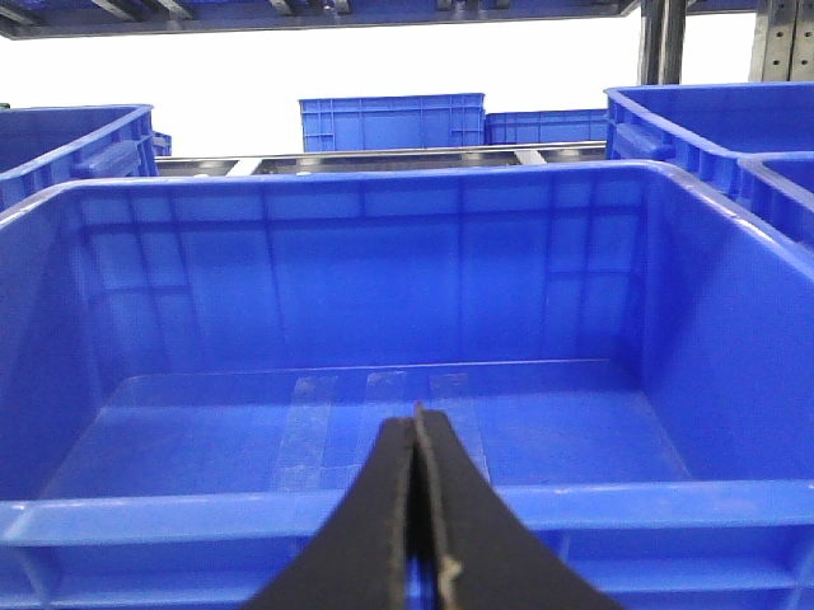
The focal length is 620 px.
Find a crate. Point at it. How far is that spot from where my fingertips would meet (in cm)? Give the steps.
Where the fingertips would meet: at (415, 460), depth ~ 11.7 cm
Crate: at (413, 121), depth ~ 117.0 cm
Forward = object depth - fingertip depth = 117.0 - 11.7 = 105.3 cm
Right of the fingertips ~ 0.3 cm
Down from the fingertips ~ -35.2 cm
Distance = sqrt(forward**2 + right**2 + down**2) = sqrt(105.3**2 + 0.3**2 + (-35.2)**2) = 111.0 cm
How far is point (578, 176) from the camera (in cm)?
41.7
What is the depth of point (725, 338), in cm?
33.4
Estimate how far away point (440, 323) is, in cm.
46.4
